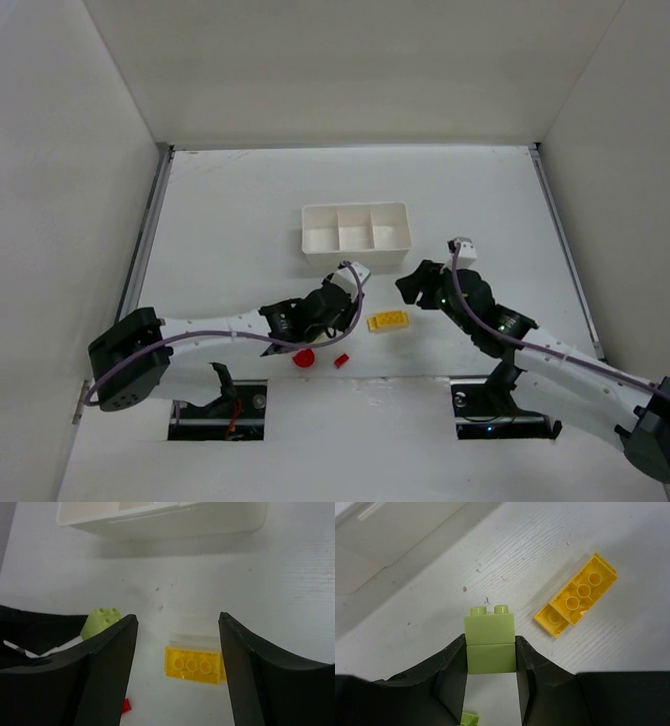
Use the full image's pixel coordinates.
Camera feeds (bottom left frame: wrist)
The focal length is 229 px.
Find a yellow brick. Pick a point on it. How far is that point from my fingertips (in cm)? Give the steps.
Where the fingertips would meet: pixel (177, 618), depth ≈ 14.9 cm
Yellow brick: pixel (194, 666), depth ≈ 23.6 cm
Ahead = object depth - fingertip depth = 23.6 - 14.9 = 8.7 cm
Right of the fingertips ≈ 1.4 cm
Down from the fingertips ≈ 6.1 cm
Distance = √(ahead² + right² + down²) = √(8.7² + 1.4² + 6.1²) = 10.7 cm
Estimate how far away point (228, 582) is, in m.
0.262
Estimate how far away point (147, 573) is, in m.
0.328
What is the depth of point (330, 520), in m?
0.219
